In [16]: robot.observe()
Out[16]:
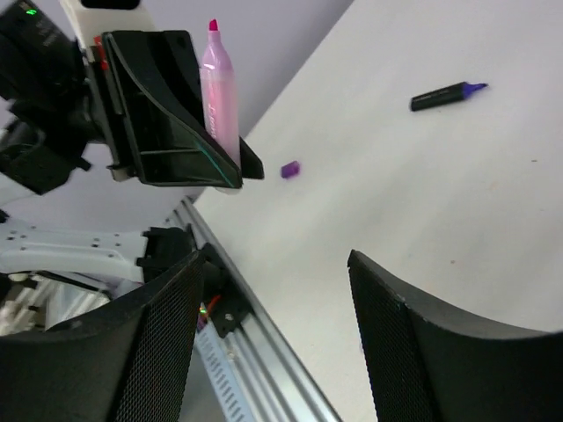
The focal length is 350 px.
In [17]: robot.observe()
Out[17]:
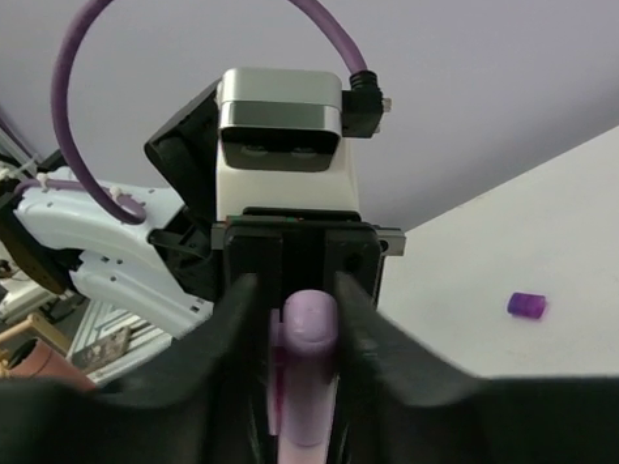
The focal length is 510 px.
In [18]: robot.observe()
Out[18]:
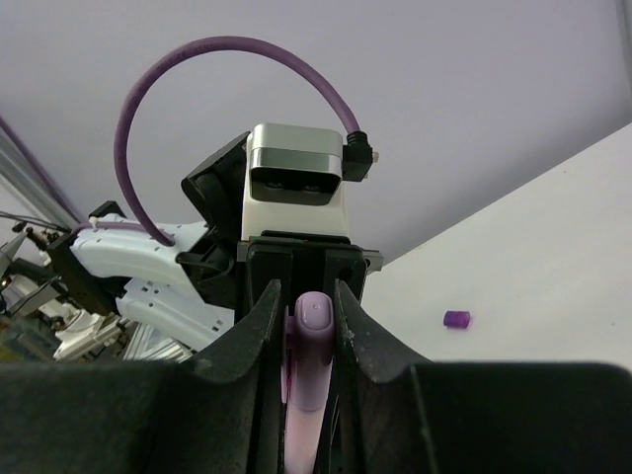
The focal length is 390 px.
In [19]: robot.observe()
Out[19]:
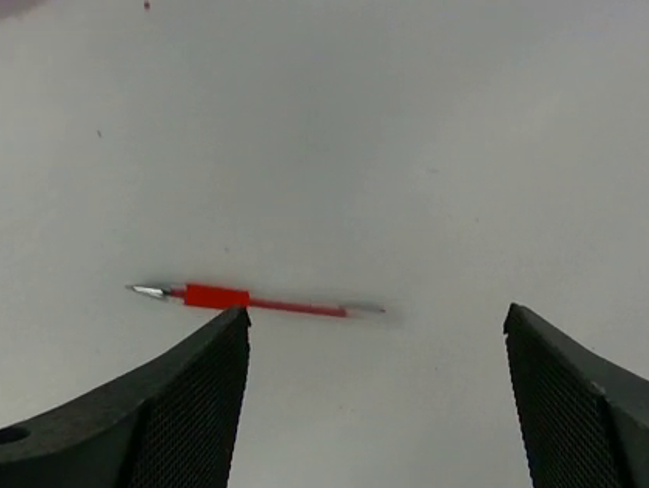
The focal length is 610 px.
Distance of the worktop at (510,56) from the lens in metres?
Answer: 0.325 metres
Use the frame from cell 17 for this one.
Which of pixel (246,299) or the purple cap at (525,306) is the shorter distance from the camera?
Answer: pixel (246,299)
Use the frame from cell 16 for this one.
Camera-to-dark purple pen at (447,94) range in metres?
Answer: 0.455 metres
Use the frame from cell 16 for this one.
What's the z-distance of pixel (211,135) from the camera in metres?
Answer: 0.214 metres
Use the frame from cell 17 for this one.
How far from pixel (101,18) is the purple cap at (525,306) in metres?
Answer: 0.584 metres
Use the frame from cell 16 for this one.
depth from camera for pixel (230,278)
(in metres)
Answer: 0.576 metres
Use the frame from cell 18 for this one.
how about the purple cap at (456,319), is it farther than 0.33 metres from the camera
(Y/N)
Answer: Y
